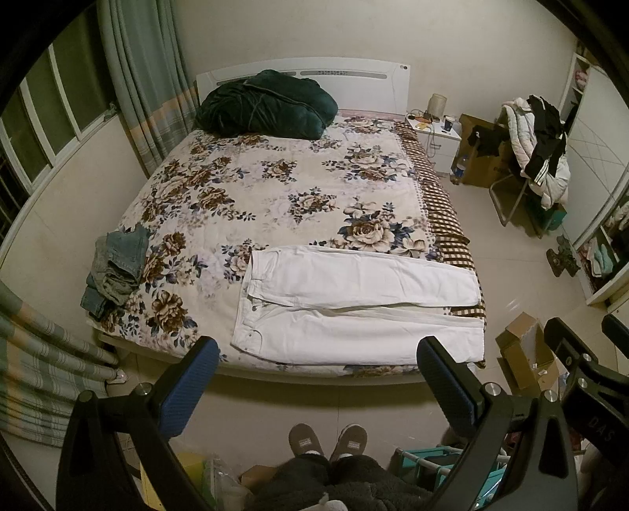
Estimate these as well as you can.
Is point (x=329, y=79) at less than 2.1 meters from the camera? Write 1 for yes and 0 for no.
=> 1
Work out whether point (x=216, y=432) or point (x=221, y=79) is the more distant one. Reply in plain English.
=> For point (x=216, y=432) versus point (x=221, y=79), the deeper object is point (x=221, y=79).
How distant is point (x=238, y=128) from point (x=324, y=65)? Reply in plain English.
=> The actual distance between point (x=324, y=65) and point (x=238, y=128) is close to 0.83 meters.
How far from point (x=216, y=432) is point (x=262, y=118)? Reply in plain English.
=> Going straight from point (x=262, y=118) to point (x=216, y=432) covers 1.73 meters.
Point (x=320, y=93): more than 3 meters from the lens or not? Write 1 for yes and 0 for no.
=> 0
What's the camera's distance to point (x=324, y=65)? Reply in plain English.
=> From where the picture was taken, point (x=324, y=65) is about 1.33 meters away.
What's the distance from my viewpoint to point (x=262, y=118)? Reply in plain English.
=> From the lens, point (x=262, y=118) is about 1.24 meters away.
